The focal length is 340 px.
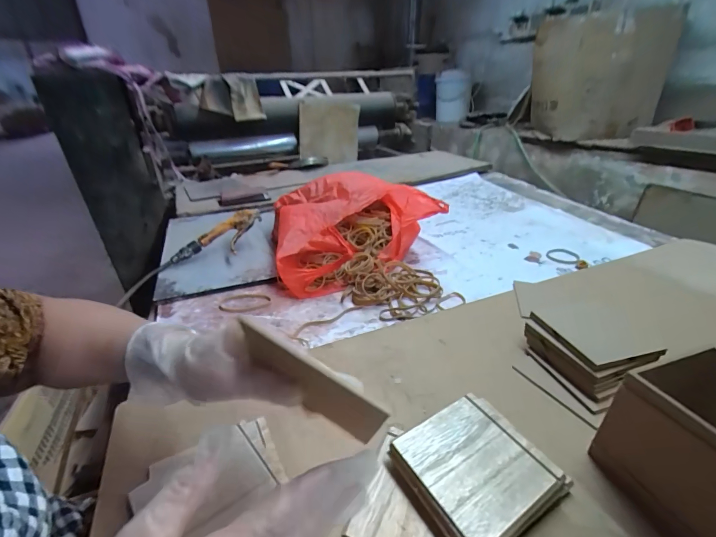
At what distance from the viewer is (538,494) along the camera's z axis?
276 millimetres

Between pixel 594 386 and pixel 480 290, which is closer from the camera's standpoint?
pixel 594 386

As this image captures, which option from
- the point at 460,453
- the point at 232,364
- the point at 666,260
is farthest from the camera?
the point at 666,260

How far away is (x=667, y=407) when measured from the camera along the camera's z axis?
0.261 meters

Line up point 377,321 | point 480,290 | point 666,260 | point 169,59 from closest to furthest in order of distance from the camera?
point 377,321
point 480,290
point 666,260
point 169,59

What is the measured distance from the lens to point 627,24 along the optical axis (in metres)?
1.444

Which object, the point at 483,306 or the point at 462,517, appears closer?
the point at 462,517

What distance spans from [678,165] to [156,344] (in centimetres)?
187.1

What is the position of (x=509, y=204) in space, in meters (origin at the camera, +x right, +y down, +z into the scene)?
(0.447, -0.188, 0.996)

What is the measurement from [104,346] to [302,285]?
299 millimetres

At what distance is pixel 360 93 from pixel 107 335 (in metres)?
1.465

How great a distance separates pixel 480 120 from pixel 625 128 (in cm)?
106.7

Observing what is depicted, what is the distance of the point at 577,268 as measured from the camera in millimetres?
669

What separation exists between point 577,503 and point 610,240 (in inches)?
26.92

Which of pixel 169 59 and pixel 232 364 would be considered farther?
pixel 169 59

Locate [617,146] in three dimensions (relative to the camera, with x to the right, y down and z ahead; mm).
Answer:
(1196, -565, 1557)

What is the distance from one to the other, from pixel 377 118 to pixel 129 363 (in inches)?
64.79

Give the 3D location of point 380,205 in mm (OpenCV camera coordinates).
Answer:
(50, -142, 765)

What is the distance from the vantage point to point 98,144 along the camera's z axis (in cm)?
98.2

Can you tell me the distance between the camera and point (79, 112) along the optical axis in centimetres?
94.3

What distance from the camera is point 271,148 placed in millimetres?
1361

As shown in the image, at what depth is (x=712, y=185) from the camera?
1303mm

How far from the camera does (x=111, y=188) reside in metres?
1.042
